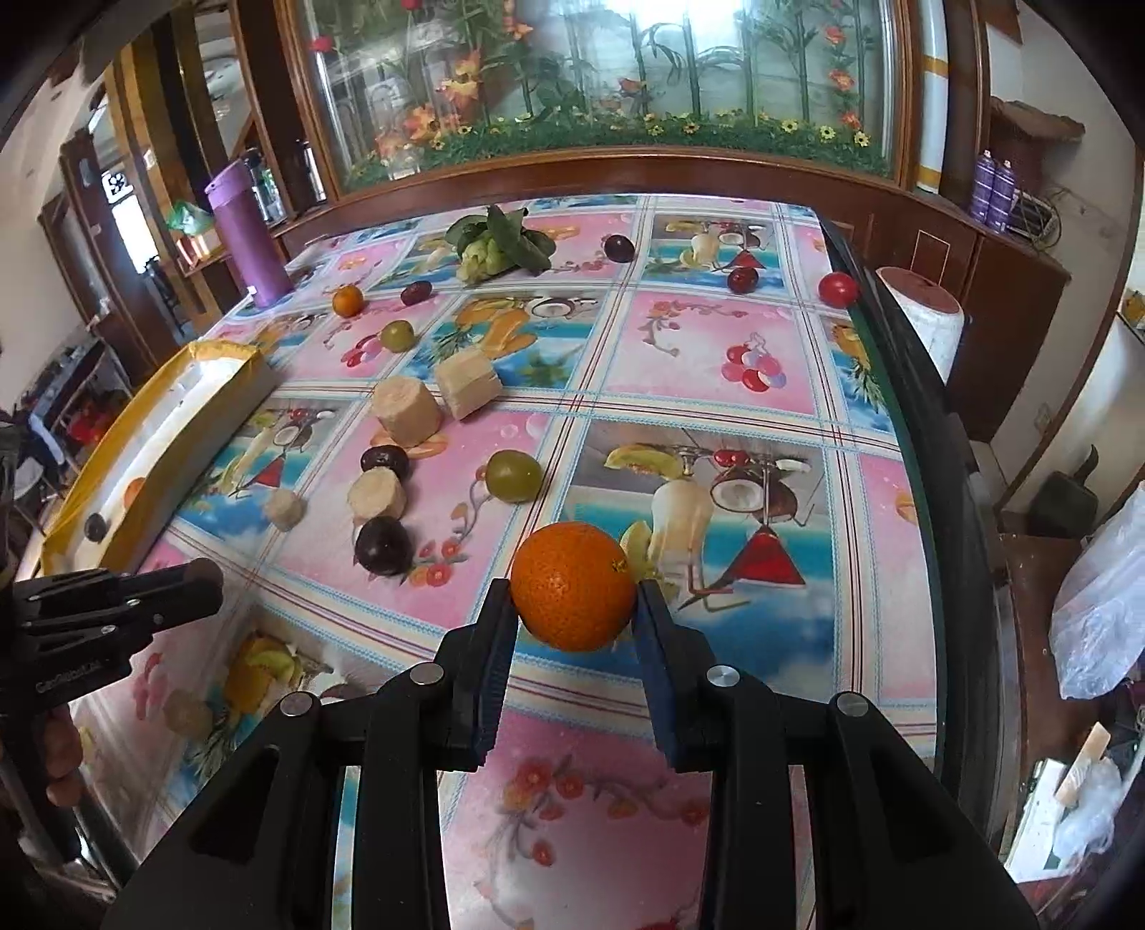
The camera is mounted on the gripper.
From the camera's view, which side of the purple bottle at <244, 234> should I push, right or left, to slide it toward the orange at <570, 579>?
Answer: left
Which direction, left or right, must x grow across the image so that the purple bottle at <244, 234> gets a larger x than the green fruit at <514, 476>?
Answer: left
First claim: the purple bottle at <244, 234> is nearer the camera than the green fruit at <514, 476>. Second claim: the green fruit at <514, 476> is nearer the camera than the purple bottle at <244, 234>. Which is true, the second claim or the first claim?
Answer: the second claim
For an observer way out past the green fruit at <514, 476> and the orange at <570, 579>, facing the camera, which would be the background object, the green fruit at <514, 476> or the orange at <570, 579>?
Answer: the orange
